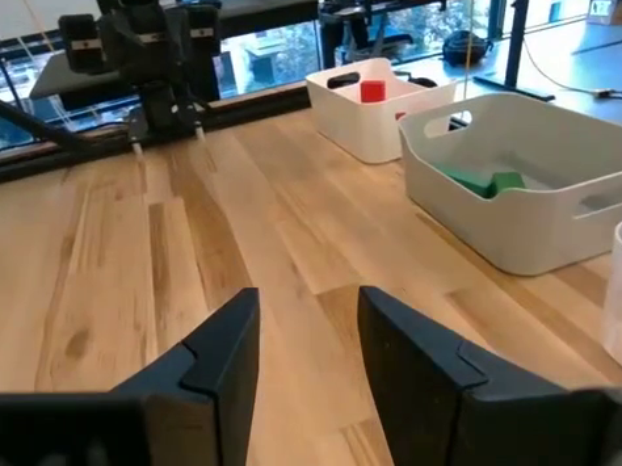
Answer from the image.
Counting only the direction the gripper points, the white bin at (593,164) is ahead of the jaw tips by 289 mm.
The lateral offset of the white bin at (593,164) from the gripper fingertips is 283 mm right.
